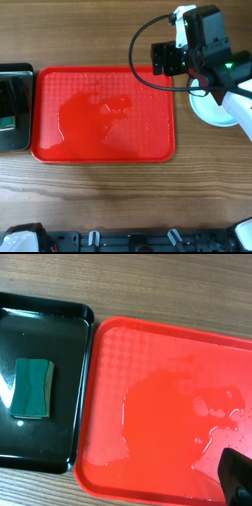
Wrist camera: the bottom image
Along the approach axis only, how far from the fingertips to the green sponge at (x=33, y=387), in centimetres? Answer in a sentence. Along the gripper's pointing direction, the green sponge at (x=33, y=387) lies ahead of the fingertips by 24.2 centimetres.
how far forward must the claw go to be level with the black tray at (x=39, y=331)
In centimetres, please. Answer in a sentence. The along-axis distance from the fingertips to the black tray at (x=39, y=331) works out to 32.6 centimetres.
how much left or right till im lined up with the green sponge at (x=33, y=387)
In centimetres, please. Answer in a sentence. The lateral shift required before the jaws line up with the green sponge at (x=33, y=387) is 11.3 centimetres to the left.
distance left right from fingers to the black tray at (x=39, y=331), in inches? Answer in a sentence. I need to move sideways to line up with the black tray at (x=39, y=331), and the move is 4.6 inches to the left.
